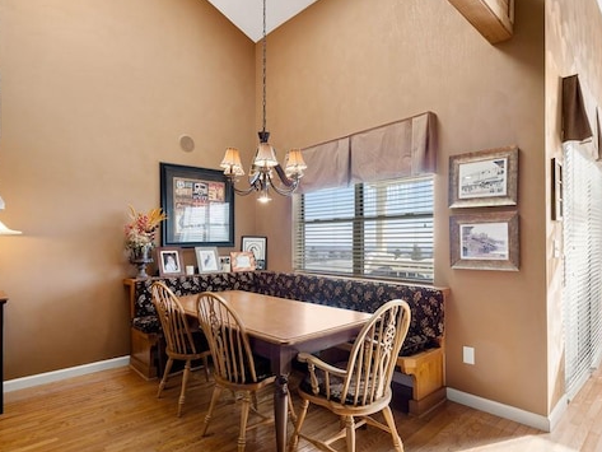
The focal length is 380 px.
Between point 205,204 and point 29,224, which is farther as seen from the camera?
point 205,204

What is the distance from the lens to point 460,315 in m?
2.88

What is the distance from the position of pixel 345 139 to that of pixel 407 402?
243 centimetres

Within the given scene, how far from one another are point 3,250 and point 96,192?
0.88 metres

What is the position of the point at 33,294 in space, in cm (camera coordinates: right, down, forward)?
(-234, 61, 332)

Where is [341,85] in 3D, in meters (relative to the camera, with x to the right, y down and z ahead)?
(0.42, -1.43, 3.88)

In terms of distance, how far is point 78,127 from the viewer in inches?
141

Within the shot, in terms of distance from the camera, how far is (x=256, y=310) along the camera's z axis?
2.78m

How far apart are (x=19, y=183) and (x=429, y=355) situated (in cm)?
365

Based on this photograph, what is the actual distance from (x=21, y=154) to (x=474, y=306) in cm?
394

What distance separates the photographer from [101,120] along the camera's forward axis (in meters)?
3.72

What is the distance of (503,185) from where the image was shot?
104 inches

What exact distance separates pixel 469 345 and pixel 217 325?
1.91 metres

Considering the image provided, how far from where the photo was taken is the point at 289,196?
14.8ft

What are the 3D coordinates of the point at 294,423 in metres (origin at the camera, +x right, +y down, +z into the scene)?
(-0.04, 1.24, 2.32)

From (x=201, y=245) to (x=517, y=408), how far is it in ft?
11.1

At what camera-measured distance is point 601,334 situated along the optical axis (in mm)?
3832

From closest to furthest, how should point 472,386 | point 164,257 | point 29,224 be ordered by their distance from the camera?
1. point 472,386
2. point 29,224
3. point 164,257

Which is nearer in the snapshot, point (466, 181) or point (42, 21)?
point (466, 181)

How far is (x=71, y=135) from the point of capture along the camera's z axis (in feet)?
11.7

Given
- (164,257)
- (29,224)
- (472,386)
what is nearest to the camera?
(472,386)

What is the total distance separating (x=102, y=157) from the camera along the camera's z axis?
3728 millimetres

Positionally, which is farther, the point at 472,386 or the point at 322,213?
the point at 322,213
